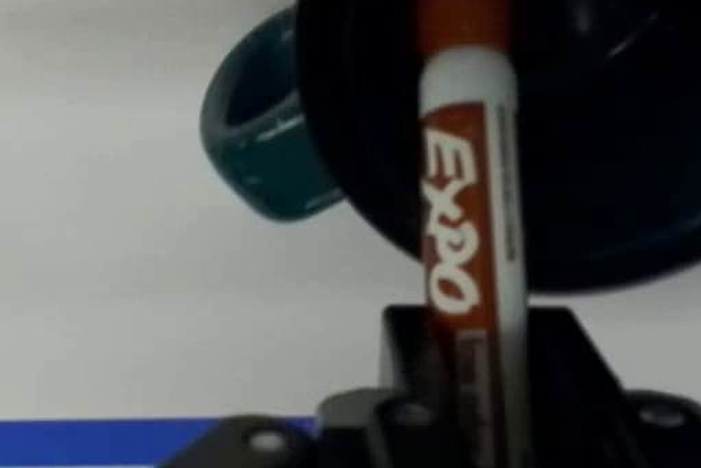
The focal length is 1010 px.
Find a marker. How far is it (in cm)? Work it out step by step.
Location: (478, 286)
Opposite edges: (423, 242), (522, 237)
Size in the image = √((522 − 423)² + (242 − 237)²) = 99 px
Real size ≈ 1.6 cm
Distance from the camera = focal length × real size / size in the image = 1010 × 1.6 / 99 = 16.3 cm
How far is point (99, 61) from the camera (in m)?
0.28
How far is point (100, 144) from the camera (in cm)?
29.1
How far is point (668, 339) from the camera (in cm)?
32.0
